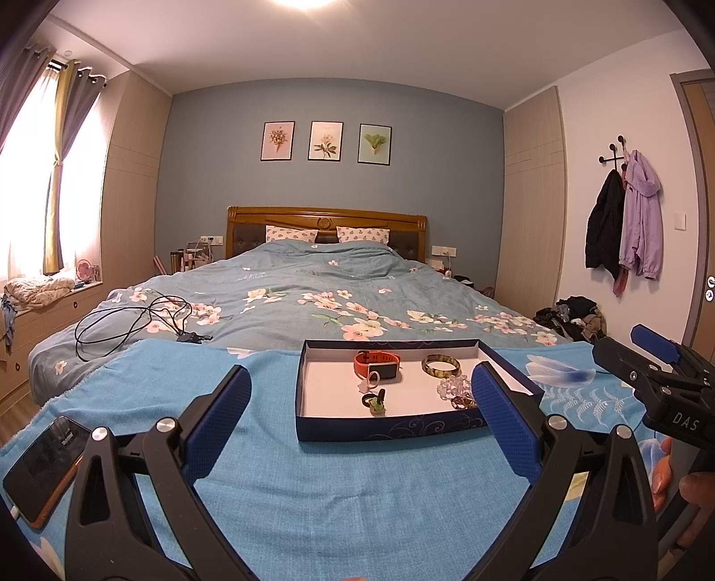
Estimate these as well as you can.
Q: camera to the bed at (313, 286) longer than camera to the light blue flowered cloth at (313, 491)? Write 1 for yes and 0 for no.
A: 1
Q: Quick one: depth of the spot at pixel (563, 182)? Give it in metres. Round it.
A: 1.60 m.
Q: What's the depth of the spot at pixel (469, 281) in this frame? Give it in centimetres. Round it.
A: 252 cm.
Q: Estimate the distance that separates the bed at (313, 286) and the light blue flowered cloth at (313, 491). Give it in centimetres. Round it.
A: 89 cm.
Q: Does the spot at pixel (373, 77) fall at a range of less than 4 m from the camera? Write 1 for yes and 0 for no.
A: 1
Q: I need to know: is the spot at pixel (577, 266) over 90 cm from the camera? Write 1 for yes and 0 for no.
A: 1
